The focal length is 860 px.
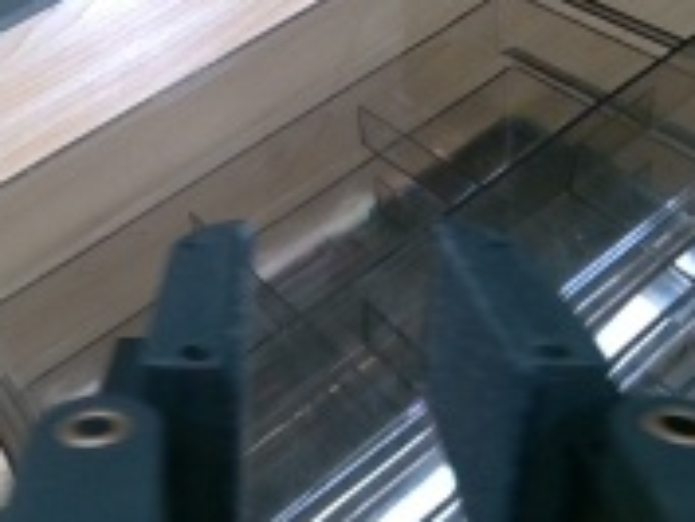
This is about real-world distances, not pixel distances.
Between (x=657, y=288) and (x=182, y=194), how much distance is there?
136 millimetres

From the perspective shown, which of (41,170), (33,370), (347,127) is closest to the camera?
(41,170)

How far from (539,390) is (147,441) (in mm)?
34

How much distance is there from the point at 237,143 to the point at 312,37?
40 mm

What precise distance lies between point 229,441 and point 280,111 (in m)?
0.201

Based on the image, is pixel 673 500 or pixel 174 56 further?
pixel 174 56

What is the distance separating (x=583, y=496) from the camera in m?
0.076

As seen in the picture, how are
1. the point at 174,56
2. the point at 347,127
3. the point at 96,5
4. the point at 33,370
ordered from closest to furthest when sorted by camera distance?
the point at 33,370 → the point at 347,127 → the point at 174,56 → the point at 96,5

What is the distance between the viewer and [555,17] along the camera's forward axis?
1.002 ft

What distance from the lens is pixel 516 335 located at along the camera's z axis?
82 millimetres

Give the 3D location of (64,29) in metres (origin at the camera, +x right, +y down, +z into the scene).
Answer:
(-0.152, -0.124, 0.441)

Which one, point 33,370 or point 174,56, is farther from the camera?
point 174,56

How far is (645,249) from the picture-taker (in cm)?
18.5

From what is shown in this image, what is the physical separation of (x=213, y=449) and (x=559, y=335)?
0.034m

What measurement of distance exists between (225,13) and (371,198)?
17.7cm

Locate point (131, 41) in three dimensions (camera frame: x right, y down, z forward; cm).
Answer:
(-11.2, -11.4, 42.8)

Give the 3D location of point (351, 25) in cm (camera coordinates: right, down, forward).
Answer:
(0.1, -7.6, 27.4)

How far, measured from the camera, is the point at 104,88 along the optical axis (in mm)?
404

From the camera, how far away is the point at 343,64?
0.279 m

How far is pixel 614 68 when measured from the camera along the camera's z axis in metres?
0.299

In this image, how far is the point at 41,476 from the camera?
0.063 m

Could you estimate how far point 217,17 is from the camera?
436 millimetres

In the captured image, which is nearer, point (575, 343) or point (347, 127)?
point (575, 343)
